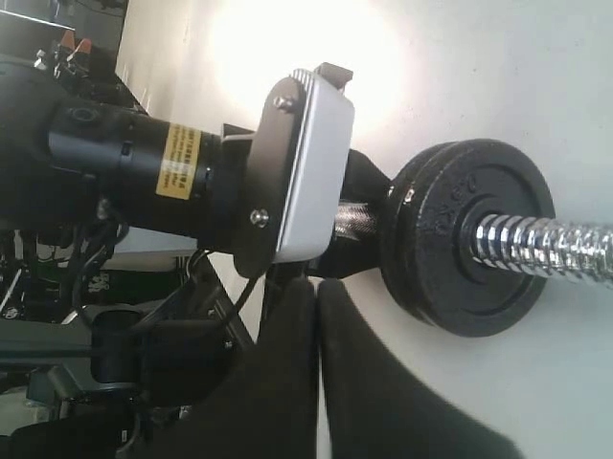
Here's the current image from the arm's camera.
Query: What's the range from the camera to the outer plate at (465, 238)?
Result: 189 millimetres
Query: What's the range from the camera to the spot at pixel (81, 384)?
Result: 459 millimetres
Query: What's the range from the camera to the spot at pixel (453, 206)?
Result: 189 millimetres
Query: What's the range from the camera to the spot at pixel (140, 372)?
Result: 479 millimetres
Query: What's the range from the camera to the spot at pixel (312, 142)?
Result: 166 millimetres
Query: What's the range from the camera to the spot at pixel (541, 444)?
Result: 239 millimetres
